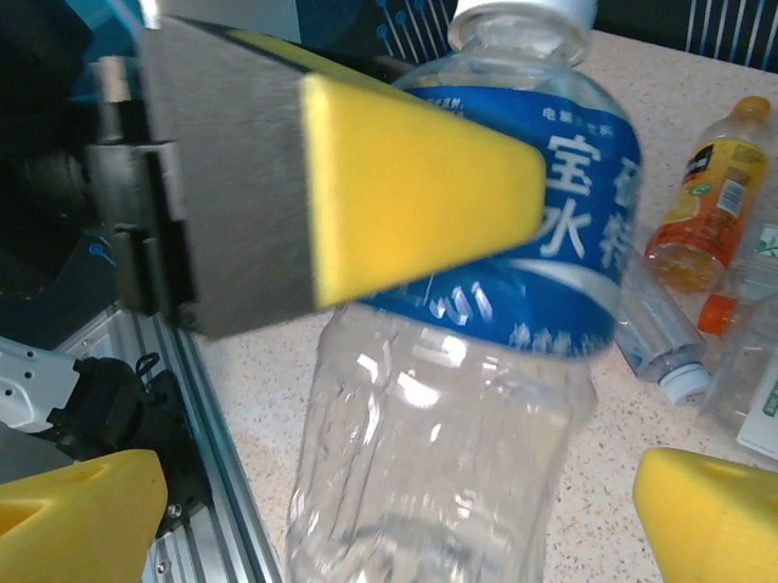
[request] How far are you from the orange bottle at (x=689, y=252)? Measure from the fingertips.
[reply] 368 mm
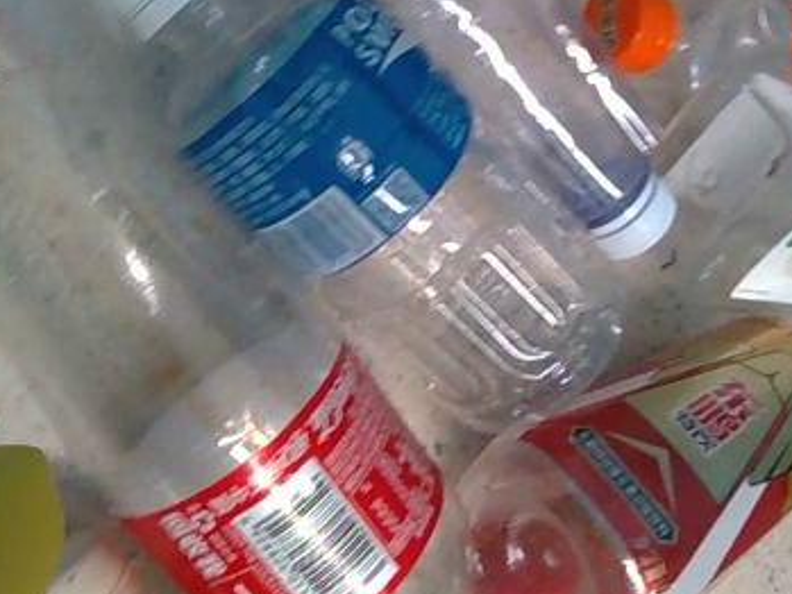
[request] How far are you from the white-capped blue-labelled bottle at (x=312, y=112)? Measure from the fingertips.
[reply] 118 mm
